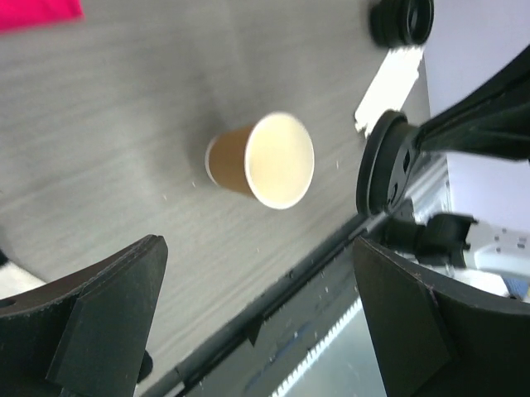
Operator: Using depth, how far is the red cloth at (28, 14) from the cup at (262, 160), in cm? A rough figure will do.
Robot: That's roughly 20 cm.
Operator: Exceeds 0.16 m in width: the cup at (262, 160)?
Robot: no
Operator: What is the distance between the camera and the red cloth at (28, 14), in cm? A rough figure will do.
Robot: Somewhere near 23 cm.
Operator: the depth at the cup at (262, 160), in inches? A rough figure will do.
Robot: It's about 11 in away.
